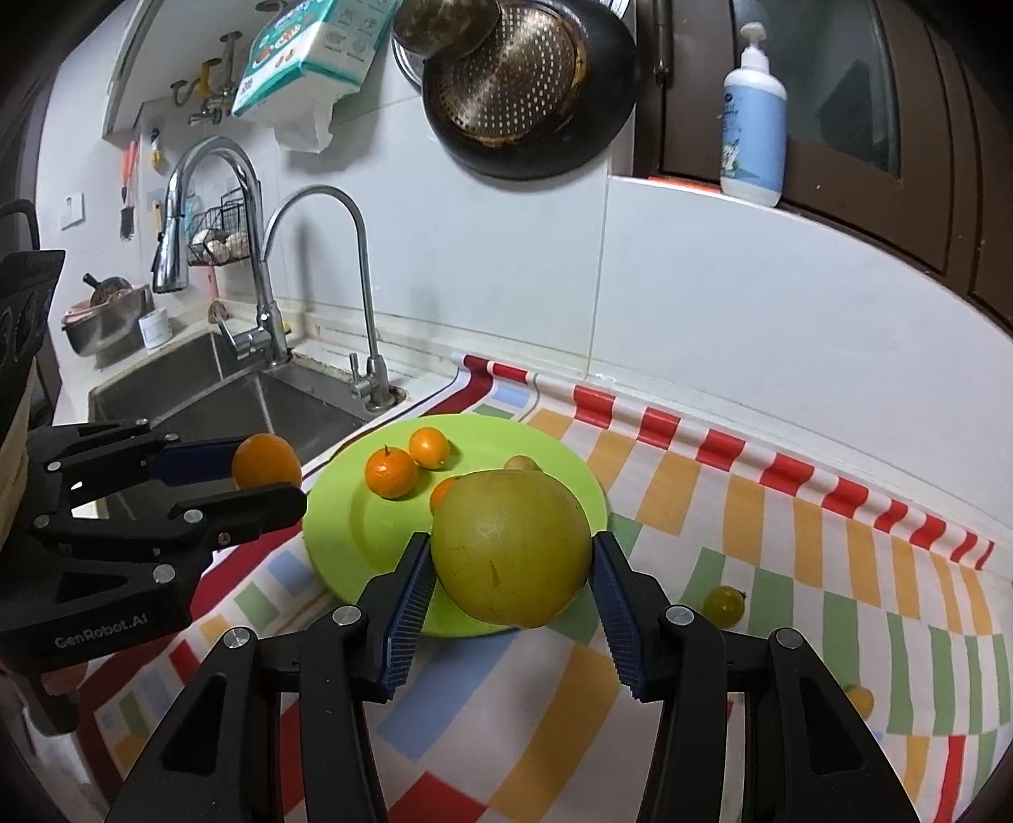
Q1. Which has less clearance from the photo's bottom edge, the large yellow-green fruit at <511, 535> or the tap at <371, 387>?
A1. the large yellow-green fruit

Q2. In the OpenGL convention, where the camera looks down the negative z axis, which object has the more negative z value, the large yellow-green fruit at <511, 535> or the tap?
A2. the tap

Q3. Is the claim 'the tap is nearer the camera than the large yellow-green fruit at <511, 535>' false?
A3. yes

